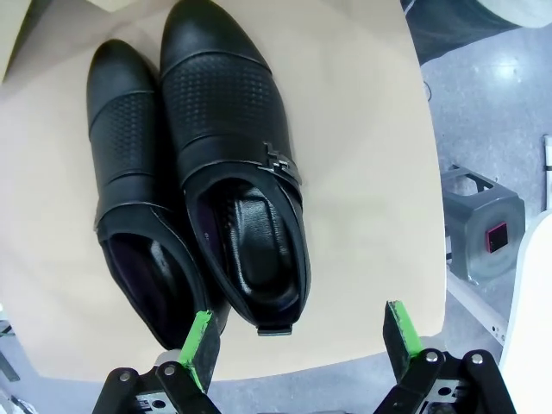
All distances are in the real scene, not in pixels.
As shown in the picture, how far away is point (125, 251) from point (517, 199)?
100.5 cm

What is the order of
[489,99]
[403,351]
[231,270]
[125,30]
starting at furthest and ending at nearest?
[489,99]
[125,30]
[231,270]
[403,351]

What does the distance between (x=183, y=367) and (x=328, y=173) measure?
21.5cm

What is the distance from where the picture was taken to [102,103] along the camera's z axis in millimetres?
219

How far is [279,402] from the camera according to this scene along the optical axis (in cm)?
143.9

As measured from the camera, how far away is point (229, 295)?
0.202m

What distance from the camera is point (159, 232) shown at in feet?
0.620

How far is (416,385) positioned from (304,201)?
214 millimetres

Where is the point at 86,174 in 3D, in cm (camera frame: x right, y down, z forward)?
(-19.3, -4.1, 27.8)

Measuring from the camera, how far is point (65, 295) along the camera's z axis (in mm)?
313

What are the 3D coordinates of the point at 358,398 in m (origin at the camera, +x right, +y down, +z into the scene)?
(0.440, 0.974, 1.422)

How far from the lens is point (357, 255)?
0.956 feet

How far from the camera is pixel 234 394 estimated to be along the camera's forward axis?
56.50 inches

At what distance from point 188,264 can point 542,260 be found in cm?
38.3

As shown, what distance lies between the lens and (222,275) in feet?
0.650

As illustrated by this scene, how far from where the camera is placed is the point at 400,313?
0.117 meters

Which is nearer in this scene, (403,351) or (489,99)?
(403,351)

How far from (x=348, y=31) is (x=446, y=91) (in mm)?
1057

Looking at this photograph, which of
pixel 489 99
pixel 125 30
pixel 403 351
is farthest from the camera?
pixel 489 99

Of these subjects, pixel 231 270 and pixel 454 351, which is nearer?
pixel 231 270

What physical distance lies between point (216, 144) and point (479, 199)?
87.9 cm

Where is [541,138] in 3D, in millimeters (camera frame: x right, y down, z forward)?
(1269, -363, 1070)

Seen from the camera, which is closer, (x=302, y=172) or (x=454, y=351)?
(x=302, y=172)
